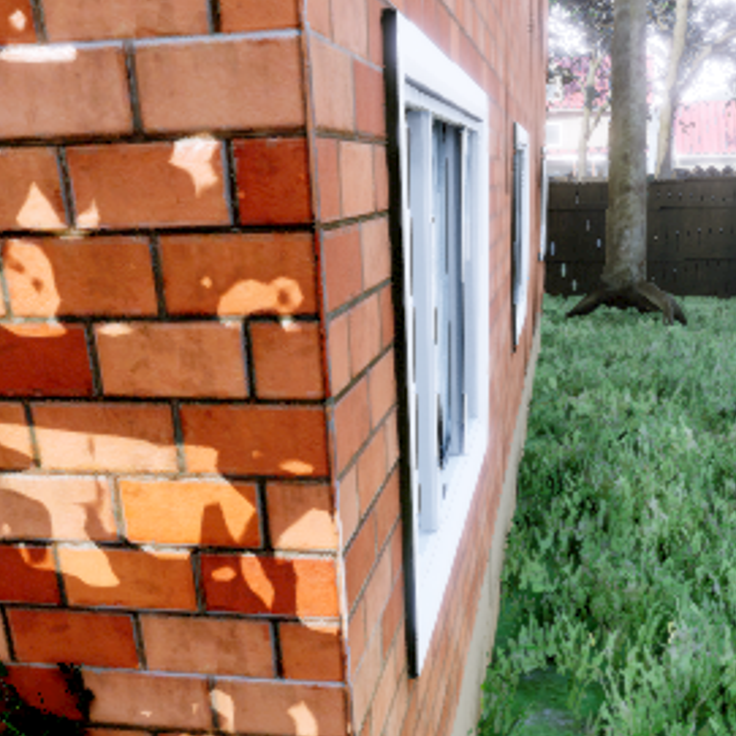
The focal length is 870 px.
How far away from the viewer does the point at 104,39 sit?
1.30 metres

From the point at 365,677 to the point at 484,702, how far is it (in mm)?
2801

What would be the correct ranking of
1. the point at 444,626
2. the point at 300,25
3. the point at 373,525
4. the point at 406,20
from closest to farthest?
the point at 300,25 < the point at 373,525 < the point at 406,20 < the point at 444,626

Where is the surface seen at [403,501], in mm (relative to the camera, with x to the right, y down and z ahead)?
(81, 301, 1877)

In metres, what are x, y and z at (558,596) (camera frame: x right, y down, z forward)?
(1.13, 1.37, 4.94)

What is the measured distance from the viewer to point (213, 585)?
145 cm

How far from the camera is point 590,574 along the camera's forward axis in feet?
17.1

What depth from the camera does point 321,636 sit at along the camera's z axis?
4.68 feet

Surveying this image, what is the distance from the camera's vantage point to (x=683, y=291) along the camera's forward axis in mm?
18327

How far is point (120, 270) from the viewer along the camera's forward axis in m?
1.37

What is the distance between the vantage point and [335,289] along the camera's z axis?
1357 mm

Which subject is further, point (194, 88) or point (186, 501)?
point (186, 501)

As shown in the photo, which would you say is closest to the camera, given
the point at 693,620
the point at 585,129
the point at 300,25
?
the point at 300,25

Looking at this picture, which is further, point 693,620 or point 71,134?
point 693,620

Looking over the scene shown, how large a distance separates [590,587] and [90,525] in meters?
4.31

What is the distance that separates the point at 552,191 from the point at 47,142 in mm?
17994

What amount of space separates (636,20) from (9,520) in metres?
15.4

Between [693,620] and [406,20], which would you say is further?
[693,620]

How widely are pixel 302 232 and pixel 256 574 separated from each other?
558 mm

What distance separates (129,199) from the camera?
52.8 inches

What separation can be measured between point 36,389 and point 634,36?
1531cm

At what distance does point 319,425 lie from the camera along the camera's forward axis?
1.35 metres

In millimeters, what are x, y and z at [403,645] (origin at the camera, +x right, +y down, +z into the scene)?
(83, 643, 1921)
